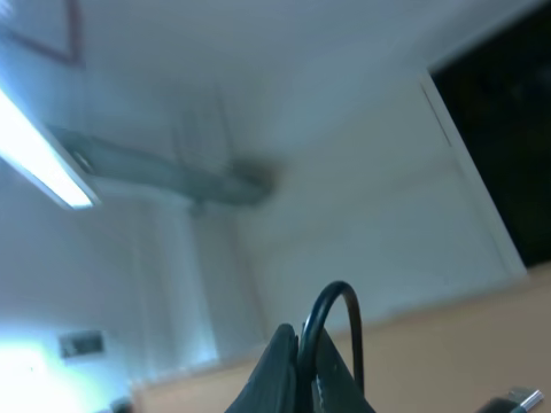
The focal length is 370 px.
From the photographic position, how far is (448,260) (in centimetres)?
213.2

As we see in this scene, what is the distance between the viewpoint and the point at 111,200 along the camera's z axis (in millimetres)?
2937

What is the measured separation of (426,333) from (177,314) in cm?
243.7

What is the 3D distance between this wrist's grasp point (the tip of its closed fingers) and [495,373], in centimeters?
64.3

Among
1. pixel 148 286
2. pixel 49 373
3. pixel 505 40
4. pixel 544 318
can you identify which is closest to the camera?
pixel 544 318

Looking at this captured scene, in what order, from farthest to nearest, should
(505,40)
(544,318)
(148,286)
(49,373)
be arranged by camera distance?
(148,286) > (49,373) > (505,40) > (544,318)

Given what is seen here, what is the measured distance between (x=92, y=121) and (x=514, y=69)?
2.578 meters

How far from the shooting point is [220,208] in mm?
3212

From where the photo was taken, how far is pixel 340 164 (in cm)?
266.6

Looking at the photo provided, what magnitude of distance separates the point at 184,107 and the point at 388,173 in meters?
1.456

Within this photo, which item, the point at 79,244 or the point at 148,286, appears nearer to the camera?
the point at 79,244

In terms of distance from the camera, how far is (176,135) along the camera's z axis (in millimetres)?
2766

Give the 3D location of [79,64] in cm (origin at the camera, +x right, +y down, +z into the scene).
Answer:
(-111.3, -81.0, 219.8)

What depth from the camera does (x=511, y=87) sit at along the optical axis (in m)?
1.989

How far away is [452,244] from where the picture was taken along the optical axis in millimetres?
2131

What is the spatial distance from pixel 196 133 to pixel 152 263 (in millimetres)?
1052

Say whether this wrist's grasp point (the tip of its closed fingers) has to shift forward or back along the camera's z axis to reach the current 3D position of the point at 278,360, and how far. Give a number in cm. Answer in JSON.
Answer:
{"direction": "back", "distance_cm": 2.3}

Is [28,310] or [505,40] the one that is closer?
[505,40]

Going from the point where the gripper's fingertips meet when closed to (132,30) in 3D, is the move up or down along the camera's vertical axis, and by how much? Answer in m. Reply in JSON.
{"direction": "up", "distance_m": 0.979}

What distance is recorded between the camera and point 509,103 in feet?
6.532

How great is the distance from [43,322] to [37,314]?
0.059m

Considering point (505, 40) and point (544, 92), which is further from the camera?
point (505, 40)

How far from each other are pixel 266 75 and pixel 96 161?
1.127 metres

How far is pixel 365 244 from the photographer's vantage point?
2.478 metres

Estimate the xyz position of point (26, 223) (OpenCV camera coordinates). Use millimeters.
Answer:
(-1589, 107, 2497)

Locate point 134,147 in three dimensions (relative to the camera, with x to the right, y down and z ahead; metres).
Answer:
(-0.948, -0.402, 2.599)

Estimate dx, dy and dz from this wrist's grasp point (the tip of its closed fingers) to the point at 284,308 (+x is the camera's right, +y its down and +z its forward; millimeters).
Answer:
(64, 734, 2729)
